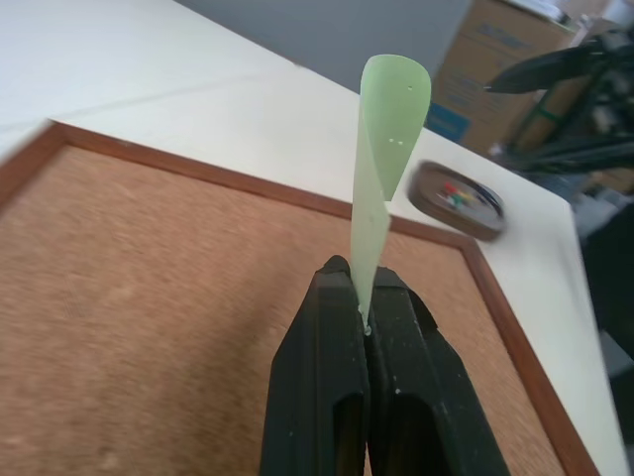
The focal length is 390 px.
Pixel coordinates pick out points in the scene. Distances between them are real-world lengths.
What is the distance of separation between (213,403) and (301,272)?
0.084 m

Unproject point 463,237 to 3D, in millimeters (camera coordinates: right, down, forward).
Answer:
(107, -5, 285)

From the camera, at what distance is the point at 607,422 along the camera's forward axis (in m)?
0.206

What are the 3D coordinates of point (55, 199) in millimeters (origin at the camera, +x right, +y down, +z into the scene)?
(-125, -22, 184)

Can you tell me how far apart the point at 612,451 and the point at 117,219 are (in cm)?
26.9

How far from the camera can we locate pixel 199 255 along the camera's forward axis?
0.189 m

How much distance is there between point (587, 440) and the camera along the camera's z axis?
190 millimetres

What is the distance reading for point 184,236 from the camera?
0.195 meters

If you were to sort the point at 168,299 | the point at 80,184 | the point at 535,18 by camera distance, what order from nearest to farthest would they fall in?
the point at 168,299 < the point at 80,184 < the point at 535,18

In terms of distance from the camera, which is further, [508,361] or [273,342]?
[508,361]

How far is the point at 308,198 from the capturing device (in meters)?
0.256

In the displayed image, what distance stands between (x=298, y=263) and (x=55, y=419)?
0.403 feet

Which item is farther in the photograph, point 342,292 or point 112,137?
point 112,137

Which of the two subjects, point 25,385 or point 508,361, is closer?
point 25,385

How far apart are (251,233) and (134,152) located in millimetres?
89

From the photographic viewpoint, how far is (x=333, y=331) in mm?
64

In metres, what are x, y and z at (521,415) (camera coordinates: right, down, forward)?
(0.095, 0.079, 0.180)

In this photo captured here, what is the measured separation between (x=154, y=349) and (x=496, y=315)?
18.7cm

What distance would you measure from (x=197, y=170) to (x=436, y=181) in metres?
0.216

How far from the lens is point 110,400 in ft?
0.415

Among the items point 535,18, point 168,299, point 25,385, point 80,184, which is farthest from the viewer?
point 535,18

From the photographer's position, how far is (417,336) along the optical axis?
0.212 feet

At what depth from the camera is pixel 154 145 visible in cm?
26.3
